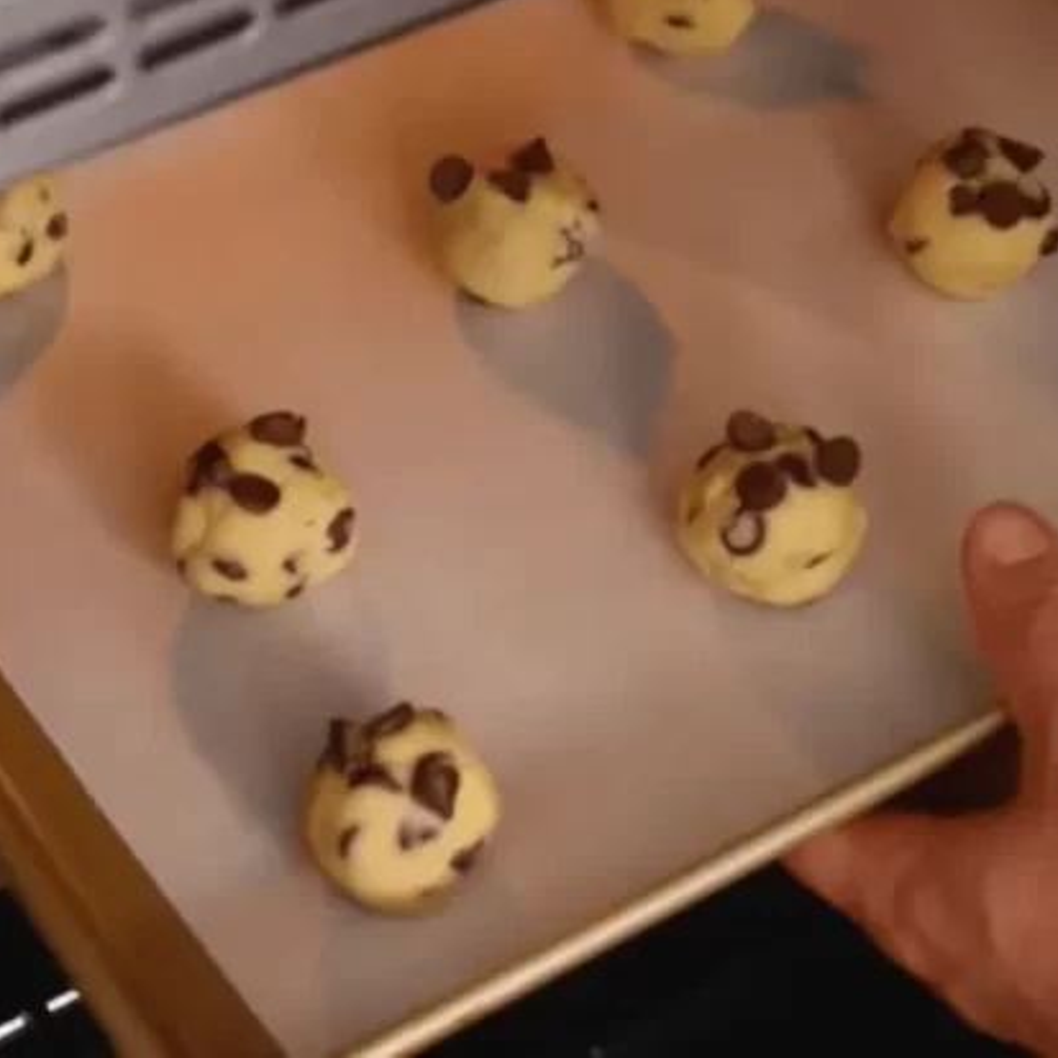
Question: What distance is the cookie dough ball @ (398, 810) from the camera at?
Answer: About 82.1 centimetres.

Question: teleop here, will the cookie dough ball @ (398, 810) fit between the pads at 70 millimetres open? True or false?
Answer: True.

